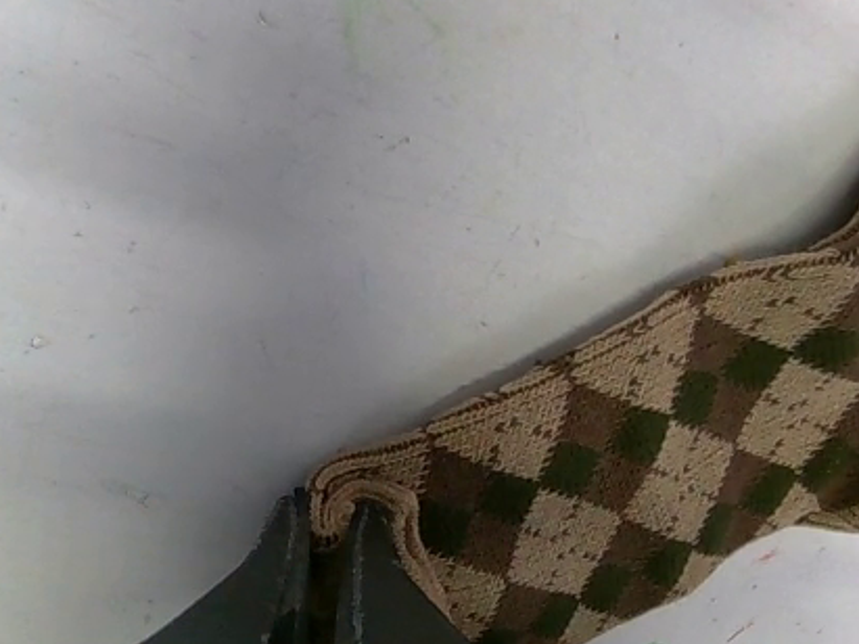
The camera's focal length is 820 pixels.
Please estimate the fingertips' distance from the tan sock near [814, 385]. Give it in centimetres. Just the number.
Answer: 10.2
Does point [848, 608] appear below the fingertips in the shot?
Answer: yes
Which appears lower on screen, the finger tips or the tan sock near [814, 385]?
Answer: the finger tips
